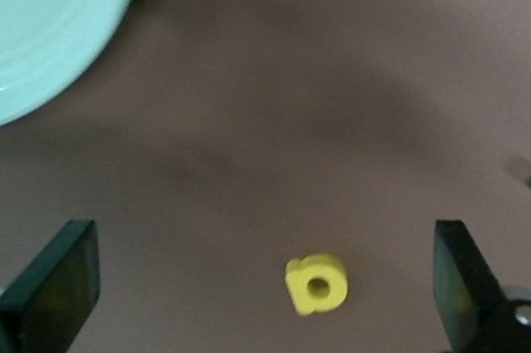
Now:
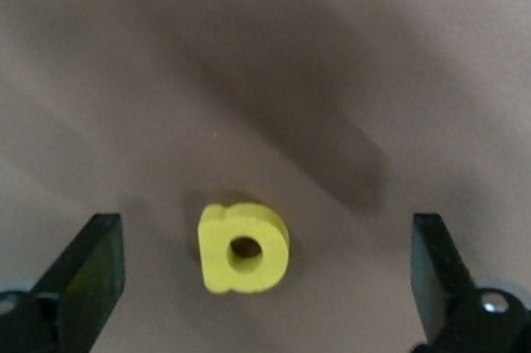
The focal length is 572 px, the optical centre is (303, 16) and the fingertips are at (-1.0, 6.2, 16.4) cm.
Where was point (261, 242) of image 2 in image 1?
[328, 279]
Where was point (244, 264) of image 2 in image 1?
[319, 294]
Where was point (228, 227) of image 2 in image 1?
[305, 272]
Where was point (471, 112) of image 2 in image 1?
[446, 174]
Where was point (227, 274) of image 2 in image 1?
[308, 302]
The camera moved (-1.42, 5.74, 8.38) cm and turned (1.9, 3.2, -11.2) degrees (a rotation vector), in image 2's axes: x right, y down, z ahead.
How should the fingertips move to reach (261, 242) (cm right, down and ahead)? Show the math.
Match in image 1: (328, 279)
Lens distortion: small
Corrected for the turn = (328, 279) rotated by (-1.9, -3.2, 11.2) degrees = (242, 299)
Parallax in y = 299 − 242 = 57 px
Pixels from centre = 299 − 16 = 283 px
Depth = (focal length × move down − pixels from centre × move ahead) ÷ parallax = (572 × 5.74 − 283 × 8.38) ÷ 57 = (3283.28 − 2371.54) ÷ 57 = 911.74 ÷ 57 = 16.0 cm
Right of the camera = (x − centre x) × depth ÷ focal length = (261 − 303) × 16.0 ÷ 572 = -1.2 cm
Down from the camera = (y − centre y) × depth ÷ focal length = (242 − 16) × 16.0 ÷ 572 = 6.3 cm
Offset = (right, down, depth) − fingertips = (-1.2, 6.3, 16.0) − (-1.0, 6.2, 16.4) = (-0.2, 0.1, -0.4) cm
Between the fingers? yes
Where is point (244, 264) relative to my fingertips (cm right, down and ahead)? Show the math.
Match in image 1: (319, 294)
Lens distortion: small
Corrected for the turn = (319, 294) rotated by (-1.9, -3.2, 11.2) degrees = (230, 313)
Parallax in y = 313 − 264 = 49 px
Pixels from centre = 313 − 16 = 297 px
Depth = (focal length × move down − pixels from centre × move ahead) ÷ parallax = (572 × 5.74 − 297 × 8.38) ÷ 49 = (3283.28 − 2488.86) ÷ 49 = 794.42 ÷ 49 = 16.2 cm
Right of the camera = (x − centre x) × depth ÷ focal length = (244 − 303) × 16.2 ÷ 572 = -1.7 cm
Down from the camera = (y − centre y) × depth ÷ focal length = (264 − 16) × 16.2 ÷ 572 = 7.0 cm
Offset = (right, down, depth) − fingertips = (-1.7, 7.0, 16.2) − (-1.0, 6.2, 16.4) = (-0.7, 0.8, -0.2) cm
Between the fingers? yes
